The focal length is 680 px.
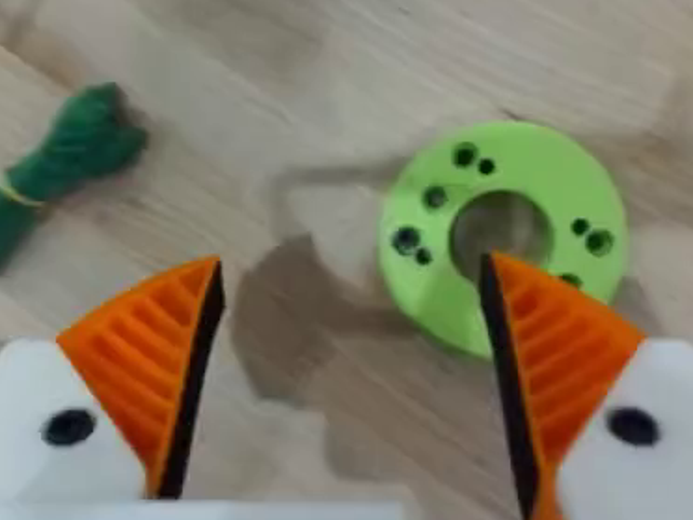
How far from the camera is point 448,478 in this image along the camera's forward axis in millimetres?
283

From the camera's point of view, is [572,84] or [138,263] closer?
[572,84]

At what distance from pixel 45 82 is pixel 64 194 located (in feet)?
0.164

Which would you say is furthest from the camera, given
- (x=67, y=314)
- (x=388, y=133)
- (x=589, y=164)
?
(x=67, y=314)

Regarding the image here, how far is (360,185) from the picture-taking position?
0.278 meters

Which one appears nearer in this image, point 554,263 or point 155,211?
point 554,263

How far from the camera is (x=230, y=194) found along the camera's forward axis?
28.5 centimetres

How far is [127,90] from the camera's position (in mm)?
288

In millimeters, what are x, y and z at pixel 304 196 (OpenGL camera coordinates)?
(-18, 26, -281)

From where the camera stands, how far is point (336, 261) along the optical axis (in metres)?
0.281

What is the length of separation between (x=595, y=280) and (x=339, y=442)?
122mm

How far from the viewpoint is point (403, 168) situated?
0.275 metres

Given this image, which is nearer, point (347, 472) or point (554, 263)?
point (554, 263)

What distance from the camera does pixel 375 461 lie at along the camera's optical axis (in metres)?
0.286

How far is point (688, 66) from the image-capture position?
258 mm

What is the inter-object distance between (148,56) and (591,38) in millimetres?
180

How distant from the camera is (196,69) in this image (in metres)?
0.284

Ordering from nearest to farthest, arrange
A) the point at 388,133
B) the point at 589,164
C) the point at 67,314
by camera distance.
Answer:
the point at 589,164 < the point at 388,133 < the point at 67,314

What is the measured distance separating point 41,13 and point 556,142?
0.731ft

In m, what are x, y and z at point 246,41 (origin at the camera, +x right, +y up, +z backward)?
(-0.042, 0.091, -0.280)

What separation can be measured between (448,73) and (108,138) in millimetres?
138

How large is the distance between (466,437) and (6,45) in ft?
0.852

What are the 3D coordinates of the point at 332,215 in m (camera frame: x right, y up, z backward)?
(-0.006, 0.018, -0.280)
